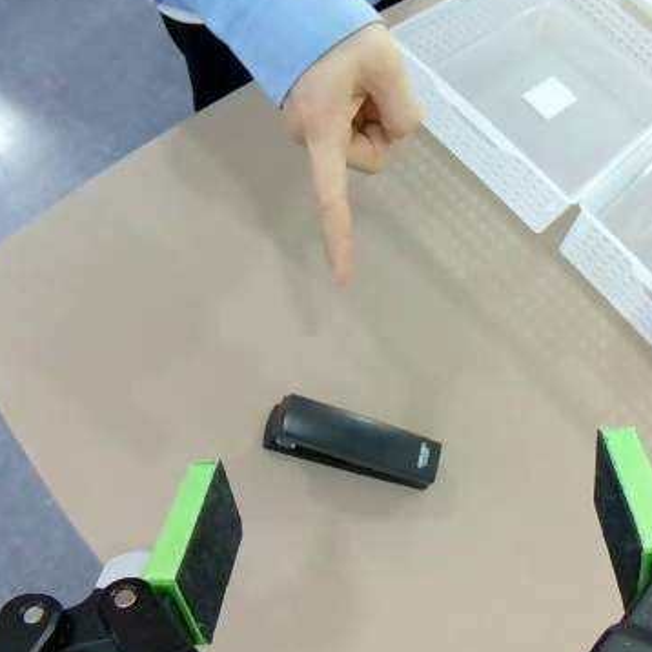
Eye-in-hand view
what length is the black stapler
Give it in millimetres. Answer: ~117 mm.
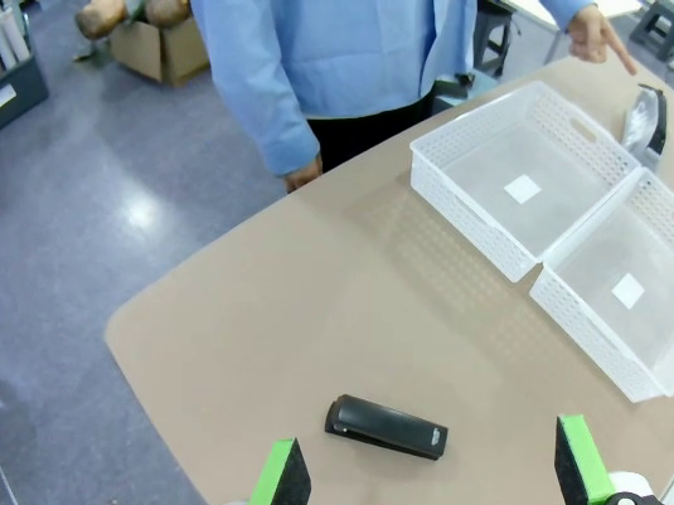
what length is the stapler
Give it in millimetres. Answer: ~116 mm.
